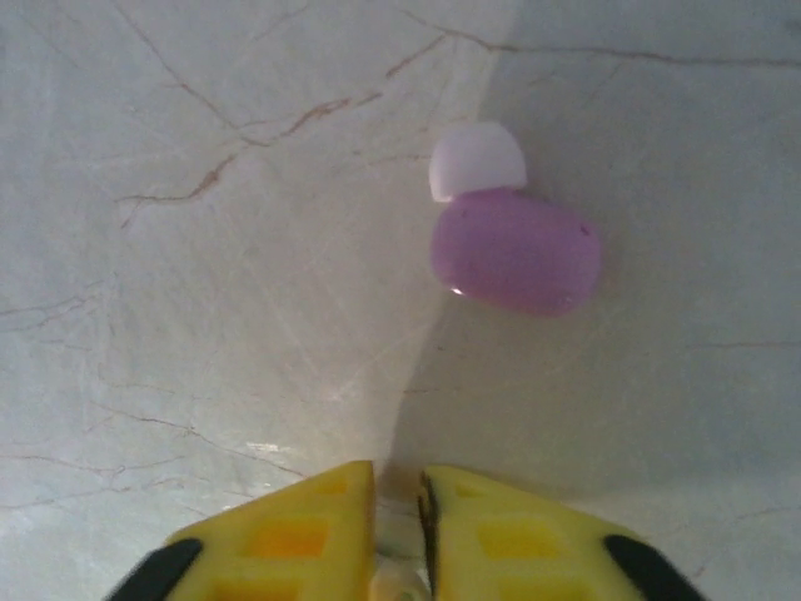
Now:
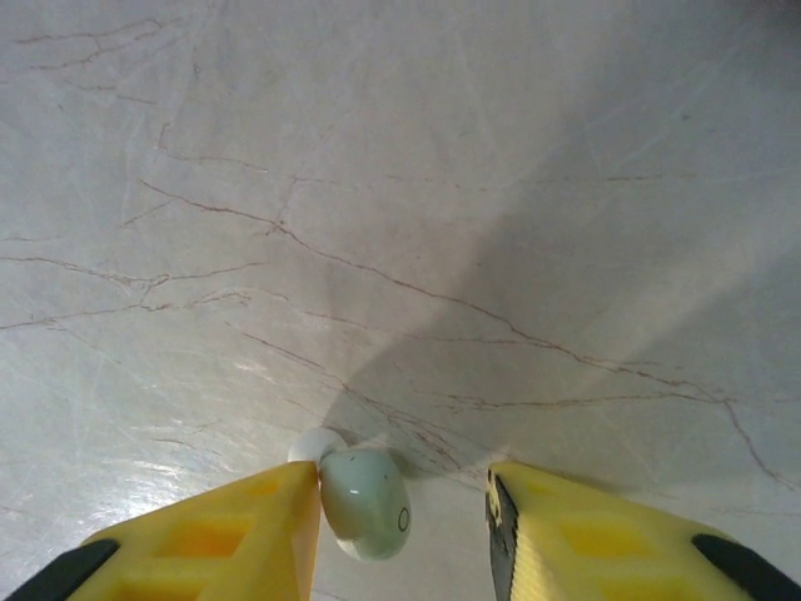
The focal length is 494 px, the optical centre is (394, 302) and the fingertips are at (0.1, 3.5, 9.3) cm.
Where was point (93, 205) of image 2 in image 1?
[64, 419]
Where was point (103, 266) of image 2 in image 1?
[79, 461]
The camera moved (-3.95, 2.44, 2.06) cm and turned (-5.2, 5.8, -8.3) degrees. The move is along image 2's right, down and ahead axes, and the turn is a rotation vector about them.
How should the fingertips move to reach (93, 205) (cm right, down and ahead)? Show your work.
Same point in image 1: (64, 419)
Lens distortion: small
Corrected for the turn = (64, 419) rotated by (5.2, -5.8, 8.3) degrees = (-20, 325)
Disparity in y = 325 - 205 = 120 px
Pixels from centre = 325 - 302 = 23 px
Depth = (focal length × move down - pixels from centre × move ahead) / disparity = (494 × 2.44 - 23 × 2.06) / 120 = (1205.36 - 47.38) / 120 = 1157.98 / 120 = 9.6 cm
Right of the camera = (x - centre x) × depth / focal length = (93 - 394) × 9.6 / 494 = -5.8 cm
Down from the camera = (y - centre y) × depth / focal length = (205 - 302) × 9.6 / 494 = -1.9 cm
Offset = (right, down, depth) - fingertips = (-5.8, -1.9, 9.6) - (0.1, 3.5, 9.3) = (-5.9, -5.4, 0.3) cm
Would closing now pinch that exact spot? no
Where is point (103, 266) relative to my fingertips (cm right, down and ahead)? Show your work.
Same point in image 1: (79, 461)
Lens distortion: small
Corrected for the turn = (79, 461) rotated by (5.2, -5.8, 8.3) degrees = (-7, 370)
Disparity in x = -7 - 103 = -110 px
Pixels from centre = -7 - 394 = -401 px
Depth = (focal length × move right - pixels from centre × move ahead) / disparity = (494 × (-3.95) - (-401) × 2.06) / (-110) = (-1951.3 - (-826.06)) / (-110) = -1125.24 / (-110) = 10.2 cm
Right of the camera = (x - centre x) × depth / focal length = (103 - 394) × 10.2 / 494 = -6.0 cm
Down from the camera = (y - centre y) × depth / focal length = (266 - 302) × 10.2 / 494 = -0.7 cm
Offset = (right, down, depth) - fingertips = (-6.0, -0.7, 10.2) - (0.1, 3.5, 9.3) = (-6.1, -4.2, 0.9) cm
Would closing now pinch that exact spot? no
